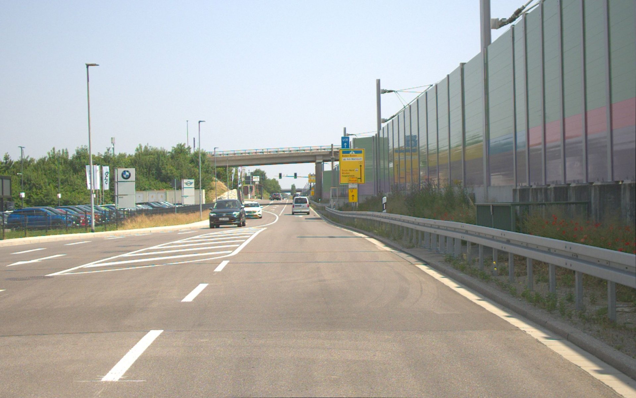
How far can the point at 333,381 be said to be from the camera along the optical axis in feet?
28.4

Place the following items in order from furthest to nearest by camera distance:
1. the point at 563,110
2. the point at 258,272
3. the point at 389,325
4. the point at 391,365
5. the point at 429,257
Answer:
the point at 563,110, the point at 429,257, the point at 258,272, the point at 389,325, the point at 391,365

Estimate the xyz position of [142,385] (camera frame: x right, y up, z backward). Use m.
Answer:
(-1.29, -1.42, -8.48)

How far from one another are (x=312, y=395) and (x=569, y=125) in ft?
65.1

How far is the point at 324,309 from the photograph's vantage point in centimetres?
1381

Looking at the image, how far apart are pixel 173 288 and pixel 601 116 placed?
11116mm

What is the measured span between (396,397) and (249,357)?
7.45 feet

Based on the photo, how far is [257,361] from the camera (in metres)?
9.67

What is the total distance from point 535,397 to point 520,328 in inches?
157

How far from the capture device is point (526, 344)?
10.7 m

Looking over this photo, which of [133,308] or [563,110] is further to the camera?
[563,110]

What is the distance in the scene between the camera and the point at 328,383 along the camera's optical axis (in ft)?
28.1

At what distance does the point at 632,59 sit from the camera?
21619mm

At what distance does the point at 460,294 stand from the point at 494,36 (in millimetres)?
22650

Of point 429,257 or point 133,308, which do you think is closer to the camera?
point 133,308

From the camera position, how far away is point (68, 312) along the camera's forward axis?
1386 cm

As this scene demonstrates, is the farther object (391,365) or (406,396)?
(391,365)

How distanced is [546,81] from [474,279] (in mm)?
12845

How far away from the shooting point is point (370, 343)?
1072 centimetres

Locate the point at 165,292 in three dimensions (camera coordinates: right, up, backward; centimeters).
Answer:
(-217, -140, -1641)

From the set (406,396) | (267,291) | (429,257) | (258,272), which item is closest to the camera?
(406,396)

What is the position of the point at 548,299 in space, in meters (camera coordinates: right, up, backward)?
(2.78, -1.24, -13.58)

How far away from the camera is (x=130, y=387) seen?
8.35m
